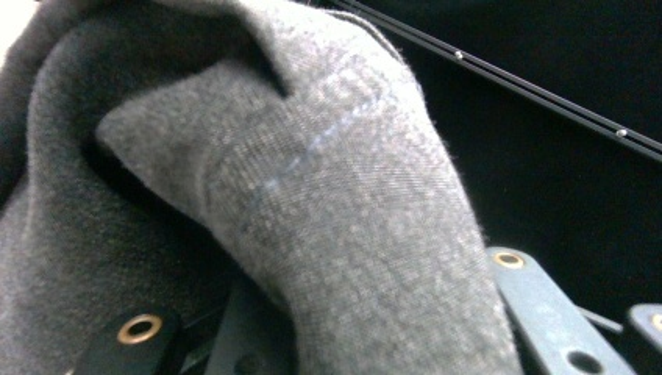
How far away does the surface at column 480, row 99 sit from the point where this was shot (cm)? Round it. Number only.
109
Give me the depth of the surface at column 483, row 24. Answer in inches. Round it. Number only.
41
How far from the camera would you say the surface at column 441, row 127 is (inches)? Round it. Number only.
47
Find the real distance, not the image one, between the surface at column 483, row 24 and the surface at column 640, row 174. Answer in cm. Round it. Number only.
61
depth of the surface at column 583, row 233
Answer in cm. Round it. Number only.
101
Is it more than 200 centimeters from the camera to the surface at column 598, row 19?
No.
